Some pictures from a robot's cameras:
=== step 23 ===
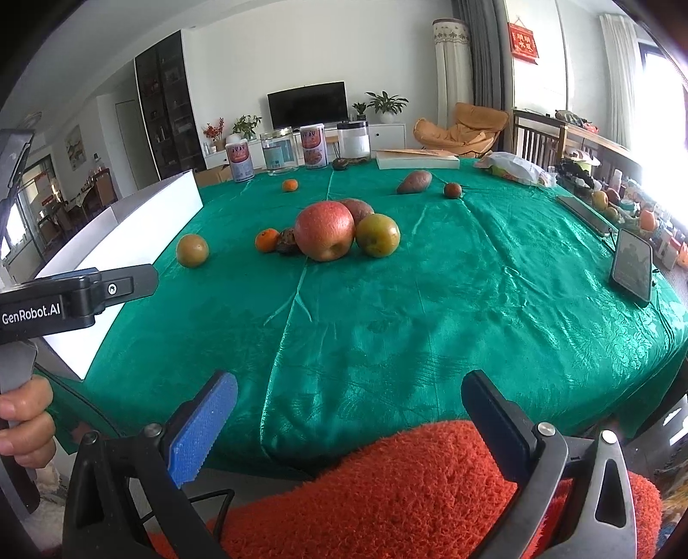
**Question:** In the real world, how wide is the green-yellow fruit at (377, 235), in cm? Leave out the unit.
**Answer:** 4.7

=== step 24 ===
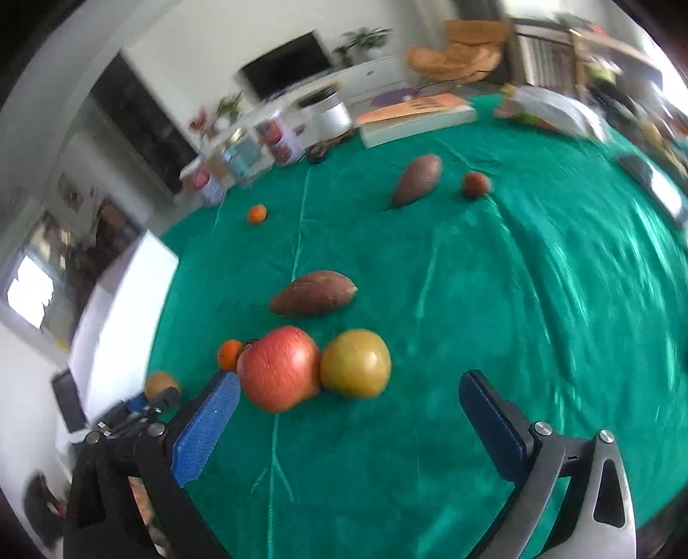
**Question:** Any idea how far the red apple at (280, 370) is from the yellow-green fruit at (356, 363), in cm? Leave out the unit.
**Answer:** 5.2

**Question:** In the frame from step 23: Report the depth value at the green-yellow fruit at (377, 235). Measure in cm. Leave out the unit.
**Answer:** 27.3

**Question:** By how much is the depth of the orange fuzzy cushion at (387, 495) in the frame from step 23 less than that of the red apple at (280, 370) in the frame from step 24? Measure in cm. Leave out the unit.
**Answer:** 8.7

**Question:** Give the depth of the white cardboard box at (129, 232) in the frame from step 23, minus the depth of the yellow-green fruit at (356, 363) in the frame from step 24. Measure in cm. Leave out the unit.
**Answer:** 12.8

